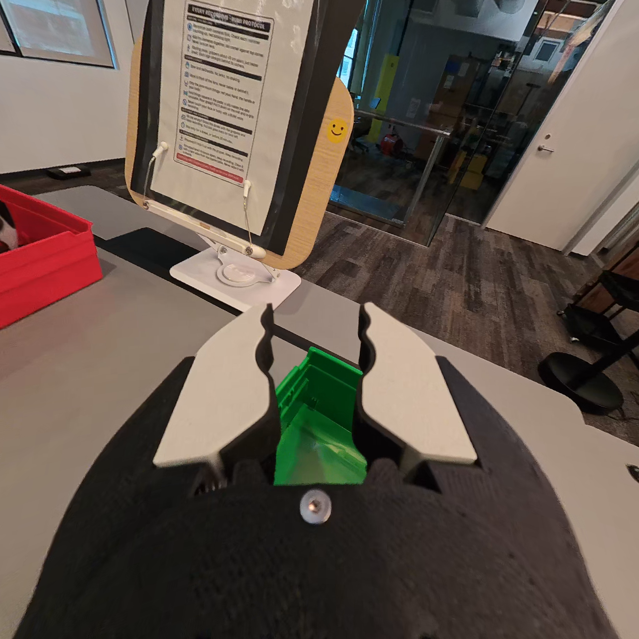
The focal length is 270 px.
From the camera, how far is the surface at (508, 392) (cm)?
approximately 46.0 centimetres
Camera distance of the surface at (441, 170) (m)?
approximately 3.731 metres
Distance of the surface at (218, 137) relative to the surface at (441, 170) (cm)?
approximately 424.8 centimetres
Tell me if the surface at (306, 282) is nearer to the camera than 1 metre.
yes
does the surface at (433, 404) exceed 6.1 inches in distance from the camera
no
